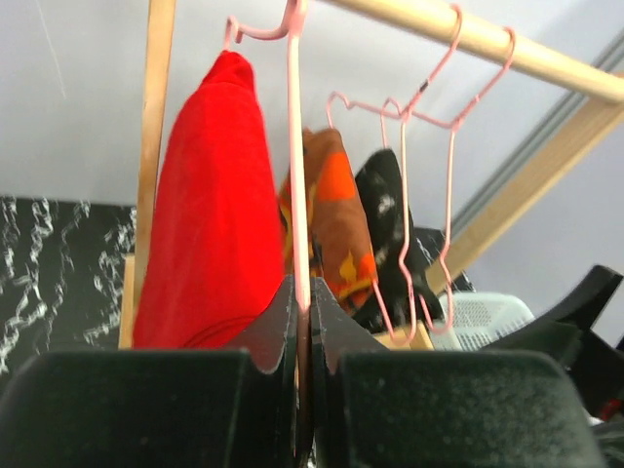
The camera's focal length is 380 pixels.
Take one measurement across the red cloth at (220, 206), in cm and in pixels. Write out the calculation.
Real size ≈ 8.6 cm
Edges: (157, 195), (278, 216)
Size in the image = √((278 − 157)² + (216 − 195)²) = 123 px
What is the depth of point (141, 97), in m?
0.612
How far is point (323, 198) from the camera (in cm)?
50.5
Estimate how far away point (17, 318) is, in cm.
57.0
